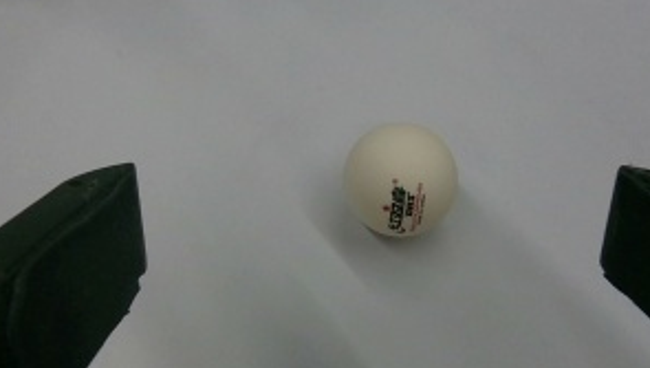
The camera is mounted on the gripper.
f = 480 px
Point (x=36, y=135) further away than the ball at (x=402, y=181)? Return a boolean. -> true
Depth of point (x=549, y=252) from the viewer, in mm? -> Estimated at 179 mm.
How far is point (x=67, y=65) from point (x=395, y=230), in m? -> Close to 0.156 m.
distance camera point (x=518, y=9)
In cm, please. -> 24.6 cm from the camera.
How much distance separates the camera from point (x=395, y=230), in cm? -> It's about 15.8 cm away.
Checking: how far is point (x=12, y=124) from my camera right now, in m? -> 0.187 m from the camera.
